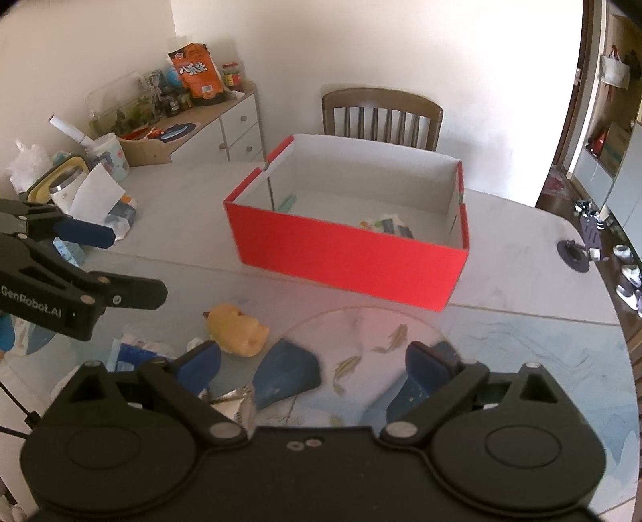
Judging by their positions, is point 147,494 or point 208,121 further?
point 208,121

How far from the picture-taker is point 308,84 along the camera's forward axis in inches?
39.72

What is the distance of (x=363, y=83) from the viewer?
3.140 ft

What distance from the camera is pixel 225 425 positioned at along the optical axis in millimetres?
55

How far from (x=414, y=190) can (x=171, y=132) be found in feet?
2.420

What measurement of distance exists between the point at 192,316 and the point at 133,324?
0.327 feet

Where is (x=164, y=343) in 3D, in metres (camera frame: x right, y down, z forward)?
(-0.199, 0.093, 0.343)

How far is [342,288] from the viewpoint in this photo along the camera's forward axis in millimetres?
383

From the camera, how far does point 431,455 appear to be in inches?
1.83

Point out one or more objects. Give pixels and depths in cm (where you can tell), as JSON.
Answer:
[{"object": "black round stand", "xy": [576, 253]}, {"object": "orange snack bag", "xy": [196, 72], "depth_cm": 84.0}, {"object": "patterned packet", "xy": [385, 223], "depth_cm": 38.0}, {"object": "yellow plush toy", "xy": [238, 329], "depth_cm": 29.9}, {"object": "red cardboard box", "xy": [353, 257], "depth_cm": 32.9}, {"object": "foil wrapper", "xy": [232, 402], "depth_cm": 26.0}]

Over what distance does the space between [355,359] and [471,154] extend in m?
1.093

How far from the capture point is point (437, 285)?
0.313 metres

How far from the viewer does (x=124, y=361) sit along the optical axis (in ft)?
0.822

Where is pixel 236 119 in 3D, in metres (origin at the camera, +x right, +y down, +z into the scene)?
(-0.300, -0.572, 0.983)

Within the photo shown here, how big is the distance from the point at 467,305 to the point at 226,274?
33.6 centimetres

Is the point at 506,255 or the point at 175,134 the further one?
the point at 175,134

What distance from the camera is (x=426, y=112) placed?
914 millimetres

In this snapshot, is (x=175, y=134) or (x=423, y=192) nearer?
(x=423, y=192)
